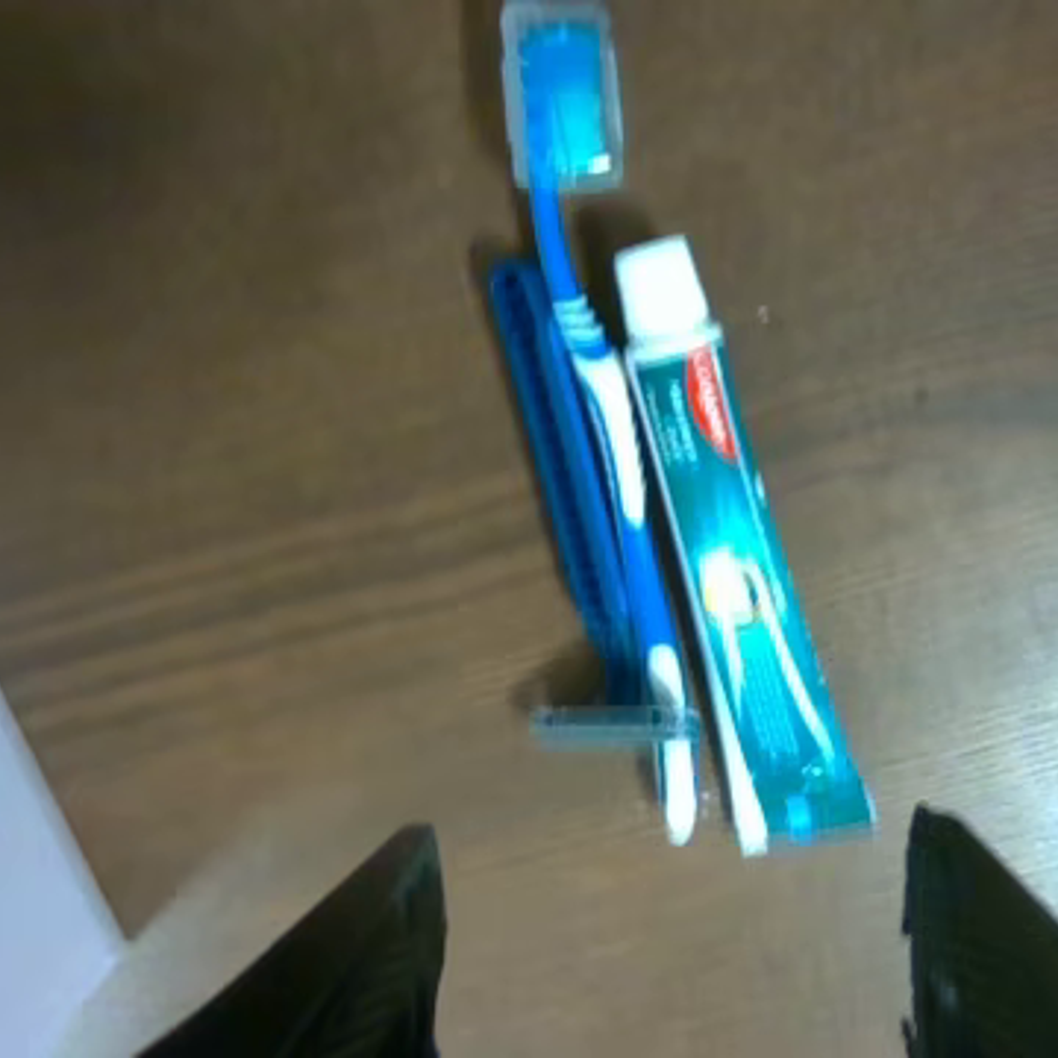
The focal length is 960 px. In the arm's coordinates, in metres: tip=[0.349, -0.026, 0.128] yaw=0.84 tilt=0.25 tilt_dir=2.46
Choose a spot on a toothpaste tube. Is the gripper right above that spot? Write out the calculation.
Toothpaste tube: at (794, 783)
Spot straight below the gripper: (648, 578)
Gap right in the picture: about 0.037 m
Gap up in the picture: about -0.052 m
Picture right, in the arm's axes = (cos(yaw), sin(yaw)) = (cos(0.84), sin(0.84)) = (0.667, 0.745)
Picture up, in the arm's axes = (-sin(yaw), cos(yaw)) = (-0.745, 0.667)
Move = gap right * picture right + gap up * picture up = 0.037 * (0.667, 0.745) + (-0.052) * (-0.745, 0.667) = (0.063, -0.007) m
New position = tip + move = (0.349, -0.026) + (0.063, -0.007) = (0.412, -0.033) m
Length of the move = sqrt(0.063^2 + (-0.007)^2) = 0.063 m
Lined up (within 0.02 m)? 0.063 >= 0.02, so no
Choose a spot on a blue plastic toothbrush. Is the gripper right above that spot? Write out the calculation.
Blue plastic toothbrush: at (559, 57)
Spot straight below the gripper: (648, 578)
Gap right in the picture: about -0.019 m
Gap up in the picture: about 0.112 m
Picture right, in the arm's axes = (cos(yaw), sin(yaw)) = (cos(0.84), sin(0.84)) = (0.667, 0.745)
Picture up, in the arm's axes = (-sin(yaw), cos(yaw)) = (-0.745, 0.667)
Move = gap right * picture right + gap up * picture up = -0.019 * (0.667, 0.745) + 0.112 * (-0.745, 0.667) = (-0.096, 0.061) m
New position = tip + move = (0.349, -0.026) + (-0.096, 0.061) = (0.253, 0.035) m
Length of the move = sqrt((-0.096)^2 + 0.061^2) = 0.114 m
Lined up (within 0.02 m)? 0.114 >= 0.02, so no
